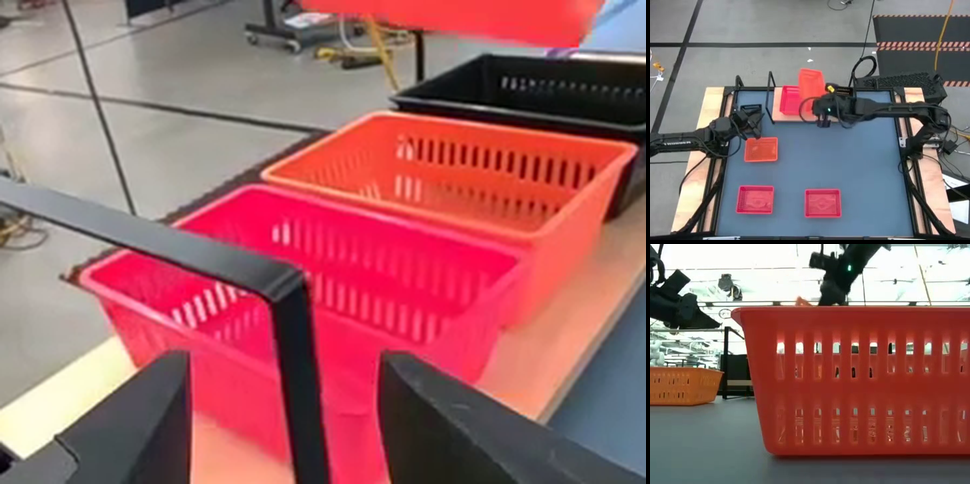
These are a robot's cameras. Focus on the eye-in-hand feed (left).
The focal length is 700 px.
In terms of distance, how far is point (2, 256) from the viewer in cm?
228.3

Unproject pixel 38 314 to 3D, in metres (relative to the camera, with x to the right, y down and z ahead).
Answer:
(-0.832, 0.211, 1.943)

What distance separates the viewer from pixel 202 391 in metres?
0.286

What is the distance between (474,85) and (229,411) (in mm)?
388

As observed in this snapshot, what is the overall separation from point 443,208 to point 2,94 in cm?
413.7

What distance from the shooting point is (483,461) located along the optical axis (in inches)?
2.90

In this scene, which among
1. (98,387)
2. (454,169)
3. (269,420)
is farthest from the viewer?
(454,169)

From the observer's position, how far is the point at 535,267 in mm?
323

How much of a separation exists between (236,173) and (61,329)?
1.038 metres

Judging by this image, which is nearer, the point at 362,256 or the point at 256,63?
the point at 362,256

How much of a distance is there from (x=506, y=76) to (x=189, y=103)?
122.35 inches

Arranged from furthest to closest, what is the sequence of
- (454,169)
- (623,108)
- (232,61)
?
(232,61) → (623,108) → (454,169)

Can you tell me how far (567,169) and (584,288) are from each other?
0.270 ft

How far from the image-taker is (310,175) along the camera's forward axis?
1.383ft

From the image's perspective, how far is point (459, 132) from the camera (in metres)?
0.443

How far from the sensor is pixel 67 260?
221.2 cm

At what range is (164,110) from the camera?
347.4 centimetres

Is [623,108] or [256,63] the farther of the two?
[256,63]

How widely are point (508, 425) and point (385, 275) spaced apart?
0.883ft

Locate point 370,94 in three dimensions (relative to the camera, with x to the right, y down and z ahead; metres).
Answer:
(0.207, -0.685, 3.347)

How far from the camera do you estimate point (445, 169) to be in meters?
0.454

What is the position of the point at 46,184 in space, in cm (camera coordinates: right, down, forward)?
(-112.6, -23.5, 273.4)

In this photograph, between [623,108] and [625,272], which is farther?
[623,108]
